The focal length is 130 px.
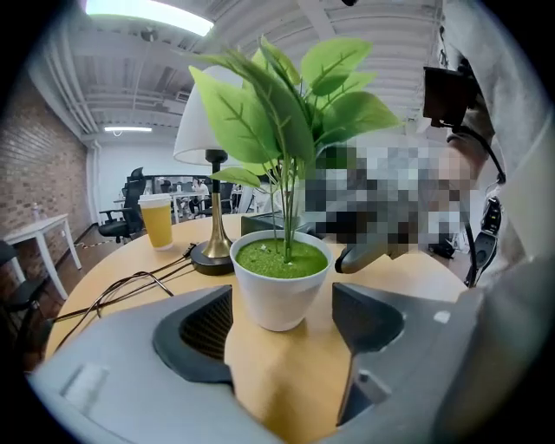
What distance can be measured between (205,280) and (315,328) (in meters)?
0.191

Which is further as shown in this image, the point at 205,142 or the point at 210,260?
the point at 210,260

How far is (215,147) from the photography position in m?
0.158

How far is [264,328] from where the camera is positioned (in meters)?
0.133

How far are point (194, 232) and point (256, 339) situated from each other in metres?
0.414

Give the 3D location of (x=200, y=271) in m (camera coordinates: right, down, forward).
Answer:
(-0.153, 0.097, 0.220)

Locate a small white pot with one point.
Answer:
(280, 296)

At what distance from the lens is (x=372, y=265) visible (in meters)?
0.271

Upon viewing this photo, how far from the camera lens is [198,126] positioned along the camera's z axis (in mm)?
147

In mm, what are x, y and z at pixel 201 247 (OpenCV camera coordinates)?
(-182, 61, 272)

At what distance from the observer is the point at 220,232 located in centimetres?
25.5

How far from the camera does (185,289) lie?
0.173 meters

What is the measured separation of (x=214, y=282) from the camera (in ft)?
0.667

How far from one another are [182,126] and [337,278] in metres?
0.389

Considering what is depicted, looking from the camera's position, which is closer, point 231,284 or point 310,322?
point 310,322

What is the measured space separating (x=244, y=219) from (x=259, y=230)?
0.053m

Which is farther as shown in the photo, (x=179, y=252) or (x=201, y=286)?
(x=179, y=252)

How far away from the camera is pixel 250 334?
4.83 inches

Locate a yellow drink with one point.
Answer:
(156,221)
